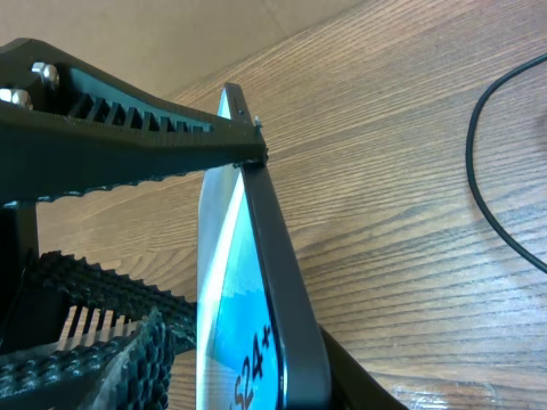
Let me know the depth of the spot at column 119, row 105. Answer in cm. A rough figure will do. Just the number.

10

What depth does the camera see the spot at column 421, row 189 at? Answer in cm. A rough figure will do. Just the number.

32

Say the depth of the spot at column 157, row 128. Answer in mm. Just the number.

106

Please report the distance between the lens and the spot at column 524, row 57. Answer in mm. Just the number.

314

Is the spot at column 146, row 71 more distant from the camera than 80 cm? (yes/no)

no

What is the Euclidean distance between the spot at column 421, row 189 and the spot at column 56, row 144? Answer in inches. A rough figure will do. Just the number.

12

